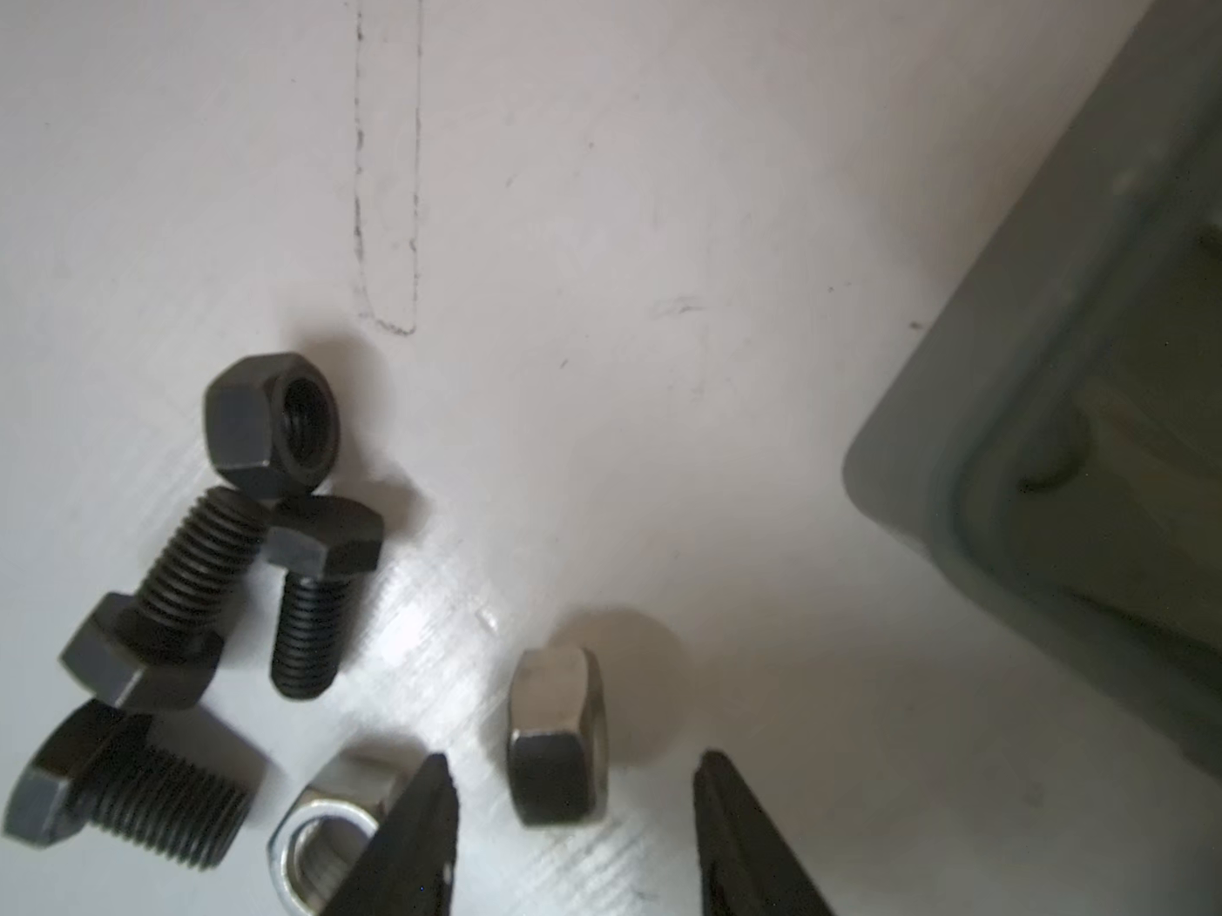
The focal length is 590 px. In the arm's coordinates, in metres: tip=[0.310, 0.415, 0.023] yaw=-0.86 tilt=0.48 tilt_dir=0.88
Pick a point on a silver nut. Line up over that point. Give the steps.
Silver nut: at (556, 737)
Where the gripper would land: (566, 796)
Gap right in the picture ≈ 0.000 m
Gap up in the picture ≈ 0.013 m
Picture right, in the arm's axes = (cos(yaw), sin(yaw)) = (cos(-0.86), sin(-0.86)) = (0.652, -0.758)
Picture up, in the arm's axes = (-sin(yaw), cos(yaw)) = (0.758, 0.652)
Move = gap right × picture right + gap up × picture up = 0.000 × (0.652, -0.758) + 0.013 × (0.758, 0.652) = (0.010, 0.008) m
Goal = tip + move = (0.310, 0.415) + (0.010, 0.008) = (0.320, 0.423) m
Distance to move = √(0.010² + 0.008²) = 0.013 m
Lined up before moving (within 0.02 m)? 0.013 < 0.02, so yes
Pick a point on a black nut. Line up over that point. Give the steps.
Black nut: at (272, 423)
Where the gripper would land: (566, 796)
Gap right in the picture ≈ -0.047 m
Gap up in the picture ≈ 0.056 m
Picture right, in the arm's axes = (cos(yaw), sin(yaw)) = (cos(-0.86), sin(-0.86)) = (0.652, -0.758)
Picture up, in the arm's axes = (-sin(yaw), cos(yaw)) = (0.758, 0.652)
Move = gap right × picture right + gap up × picture up = -0.047 × (0.652, -0.758) + 0.056 × (0.758, 0.652) = (0.012, 0.072) m
Goal = tip + move = (0.310, 0.415) + (0.012, 0.072) = (0.322, 0.487) m
Distance to move = √(0.012² + 0.072²) = 0.073 m
Lined up before moving (within 0.02 m)? 0.073 ≥ 0.02, so no
